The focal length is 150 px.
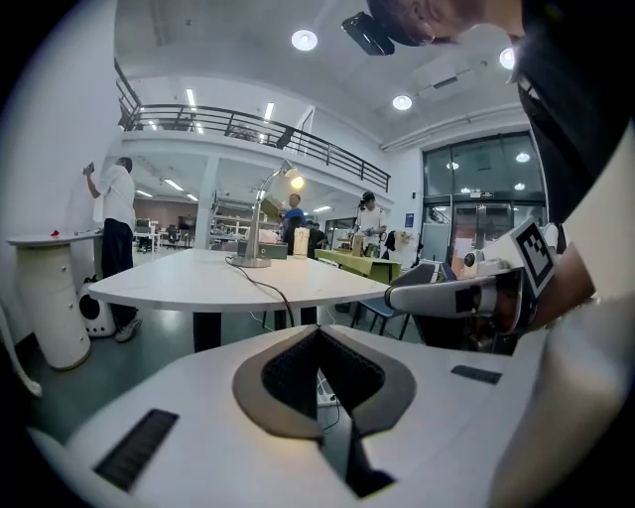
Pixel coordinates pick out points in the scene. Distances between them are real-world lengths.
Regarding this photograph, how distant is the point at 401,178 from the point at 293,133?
3.713 m

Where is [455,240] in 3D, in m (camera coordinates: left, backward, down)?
(-3.746, -3.150, -0.310)

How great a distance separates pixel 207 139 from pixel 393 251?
5.555 m

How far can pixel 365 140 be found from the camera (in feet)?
13.966

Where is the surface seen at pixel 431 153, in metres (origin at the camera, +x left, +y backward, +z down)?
(-3.781, -3.669, -3.260)

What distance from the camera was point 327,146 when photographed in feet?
11.835

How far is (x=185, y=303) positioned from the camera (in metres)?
0.177

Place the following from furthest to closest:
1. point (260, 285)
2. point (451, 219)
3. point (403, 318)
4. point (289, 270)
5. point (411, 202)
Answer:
point (411, 202) → point (451, 219) → point (403, 318) → point (289, 270) → point (260, 285)

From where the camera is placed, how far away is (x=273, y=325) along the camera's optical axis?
1.308 metres

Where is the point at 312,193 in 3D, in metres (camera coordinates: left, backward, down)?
(0.125, -4.433, -1.795)

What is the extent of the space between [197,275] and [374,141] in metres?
6.195

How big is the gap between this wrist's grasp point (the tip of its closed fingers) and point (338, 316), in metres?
1.747

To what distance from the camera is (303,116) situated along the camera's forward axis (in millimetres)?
4115

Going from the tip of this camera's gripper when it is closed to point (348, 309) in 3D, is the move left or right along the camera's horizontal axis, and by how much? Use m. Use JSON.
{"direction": "right", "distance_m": 0.405}

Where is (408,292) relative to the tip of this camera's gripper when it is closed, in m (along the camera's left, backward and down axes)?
(-0.072, -0.006, -0.019)

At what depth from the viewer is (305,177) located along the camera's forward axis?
3.240 meters

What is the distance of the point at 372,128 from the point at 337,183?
9.186 ft

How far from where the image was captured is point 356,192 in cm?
398.6

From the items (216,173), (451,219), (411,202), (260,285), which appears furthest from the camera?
(411,202)

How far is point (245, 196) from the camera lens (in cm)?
478.2

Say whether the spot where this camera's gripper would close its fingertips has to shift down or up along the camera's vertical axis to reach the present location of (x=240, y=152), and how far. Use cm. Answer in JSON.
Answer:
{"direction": "up", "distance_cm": 207.7}

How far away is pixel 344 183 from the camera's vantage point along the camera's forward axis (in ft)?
12.259

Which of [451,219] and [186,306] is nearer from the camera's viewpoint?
[186,306]

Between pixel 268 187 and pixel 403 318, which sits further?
pixel 268 187

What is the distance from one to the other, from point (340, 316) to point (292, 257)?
1.185 meters

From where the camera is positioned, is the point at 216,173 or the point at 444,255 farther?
the point at 444,255

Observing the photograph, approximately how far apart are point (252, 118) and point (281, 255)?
153.06 inches
